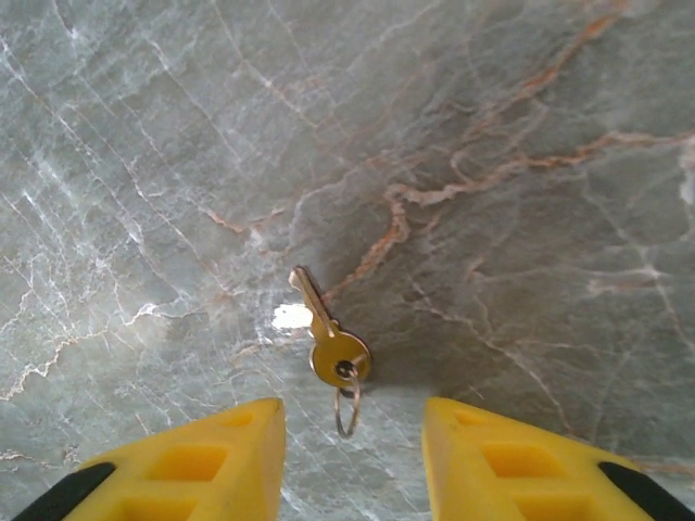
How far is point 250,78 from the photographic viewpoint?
0.083 metres

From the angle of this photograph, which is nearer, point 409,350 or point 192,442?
point 192,442

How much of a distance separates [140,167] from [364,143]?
2.19 inches

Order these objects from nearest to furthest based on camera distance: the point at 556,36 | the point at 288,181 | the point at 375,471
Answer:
1. the point at 556,36
2. the point at 288,181
3. the point at 375,471

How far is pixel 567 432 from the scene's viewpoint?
8.8 cm

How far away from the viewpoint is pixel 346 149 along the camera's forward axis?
8.2 centimetres

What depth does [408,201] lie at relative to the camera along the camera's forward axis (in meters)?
0.082

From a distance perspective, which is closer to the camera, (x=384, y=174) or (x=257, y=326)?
(x=384, y=174)

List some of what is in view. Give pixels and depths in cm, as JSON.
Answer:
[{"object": "small brass key", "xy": [326, 331], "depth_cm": 9.7}]

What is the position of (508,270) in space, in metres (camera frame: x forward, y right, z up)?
(0.080, 0.030, -0.003)

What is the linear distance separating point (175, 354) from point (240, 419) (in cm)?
4.7

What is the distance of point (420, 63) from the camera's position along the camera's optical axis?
72 mm

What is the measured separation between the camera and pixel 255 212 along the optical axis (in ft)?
0.307

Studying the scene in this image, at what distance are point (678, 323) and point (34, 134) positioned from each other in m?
0.148

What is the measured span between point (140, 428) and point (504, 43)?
146mm

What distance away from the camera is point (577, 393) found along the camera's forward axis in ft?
0.277

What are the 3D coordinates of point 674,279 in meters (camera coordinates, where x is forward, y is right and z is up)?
(0.071, 0.055, -0.004)

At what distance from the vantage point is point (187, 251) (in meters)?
0.104
